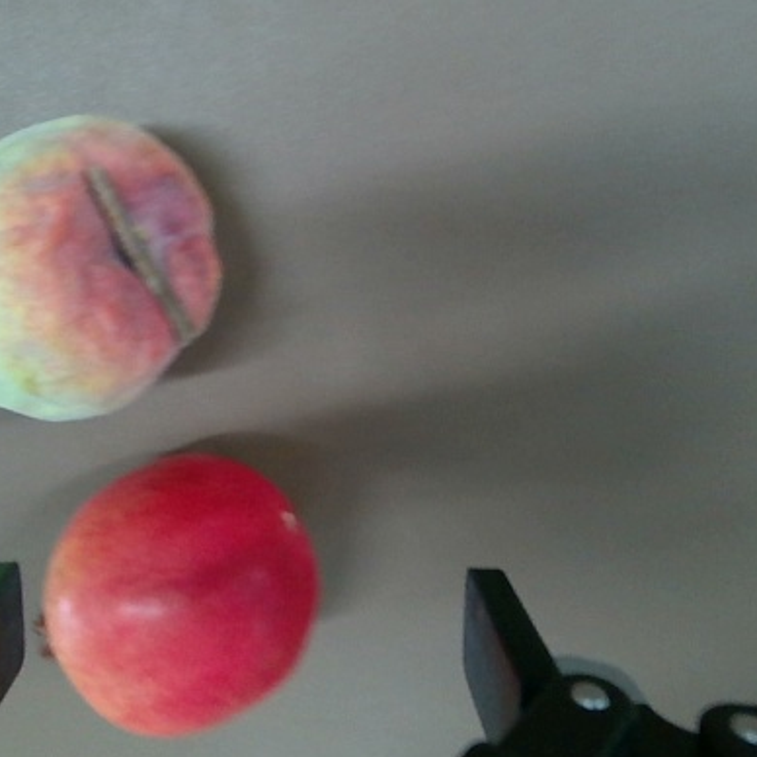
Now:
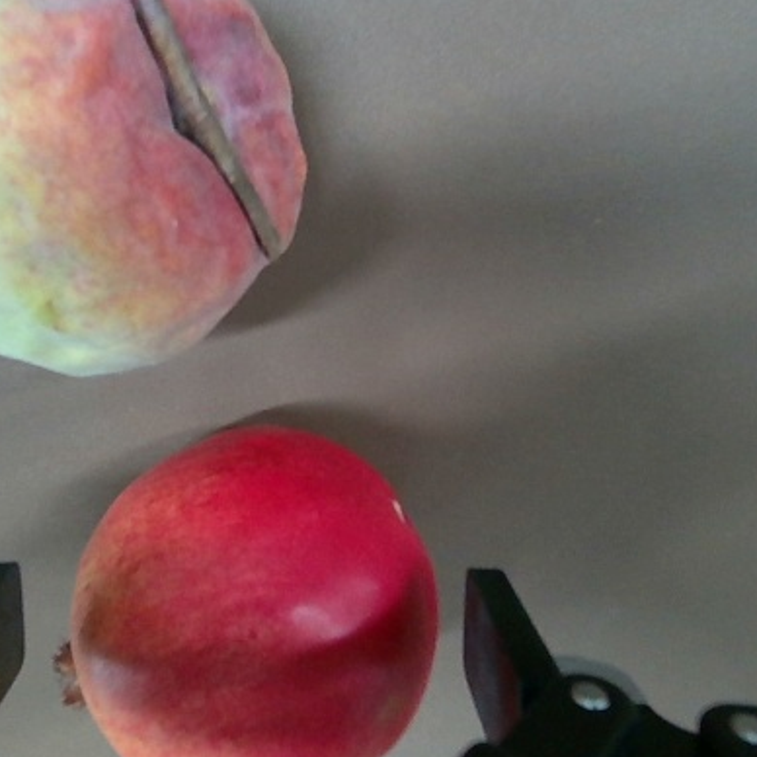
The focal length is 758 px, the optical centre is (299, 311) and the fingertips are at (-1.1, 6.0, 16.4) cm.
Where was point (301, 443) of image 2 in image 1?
[216, 468]
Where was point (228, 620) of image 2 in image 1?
[152, 594]
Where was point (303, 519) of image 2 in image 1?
[211, 524]
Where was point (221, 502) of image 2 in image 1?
[151, 511]
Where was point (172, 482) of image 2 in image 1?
[118, 496]
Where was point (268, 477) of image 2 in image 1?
[187, 492]
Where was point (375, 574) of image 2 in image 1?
[264, 562]
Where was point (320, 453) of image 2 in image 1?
[230, 475]
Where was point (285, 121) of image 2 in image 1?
[203, 240]
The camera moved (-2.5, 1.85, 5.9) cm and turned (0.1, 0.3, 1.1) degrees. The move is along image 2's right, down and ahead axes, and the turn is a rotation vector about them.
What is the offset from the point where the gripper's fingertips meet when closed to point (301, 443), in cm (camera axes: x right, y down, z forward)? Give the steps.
Match in image 1: (216, 468)
Lens distortion: small
Corrected for the turn = (216, 468) rotated by (-0.1, -0.3, -1.1) degrees = (215, 471)
Disparity in x = 215 - 301 = -86 px
Pixels from centre = 215 - 299 = -84 px
Depth = (focal length * move right - pixels from centre * move ahead) / disparity = (758 * (-2.5) - (-84) * 5.9) / (-86) = (-1895 - (-495.6)) / (-86) = -1399.4 / (-86) = 16.3 cm
Right of the camera = (x - centre x) * depth / focal length = (301 - 299) * 16.3 / 758 = 0.0 cm
Down from the camera = (y - centre y) * depth / focal length = (443 - 311) * 16.3 / 758 = 2.8 cm
Offset = (right, down, depth) - fingertips = (0.0, 2.8, 16.3) - (-1.1, 6.0, 16.4) = (1.1, -3.2, -0.1) cm
Between the fingers? no
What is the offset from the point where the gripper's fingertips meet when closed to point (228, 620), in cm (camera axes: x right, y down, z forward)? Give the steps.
Match in image 1: (152, 594)
Lens distortion: small
Corrected for the turn = (152, 594) rotated by (-0.1, -0.3, -1.1) degrees = (153, 599)
Disparity in x = 153 - 228 = -75 px
Pixels from centre = 153 - 299 = -146 px
Depth = (focal length * move right - pixels from centre * move ahead) / disparity = (758 * (-2.5) - (-146) * 5.9) / (-75) = (-1895 - (-861.4)) / (-75) = -1033.6 / (-75) = 13.8 cm
Right of the camera = (x - centre x) * depth / focal length = (228 - 299) * 13.8 / 758 = -1.3 cm
Down from the camera = (y - centre y) * depth / focal length = (620 - 311) * 13.8 / 758 = 5.6 cm
Offset = (right, down, depth) - fingertips = (-1.3, 5.6, 13.8) - (-1.1, 6.0, 16.4) = (-0.2, -0.4, -2.6) cm
Between the fingers? yes
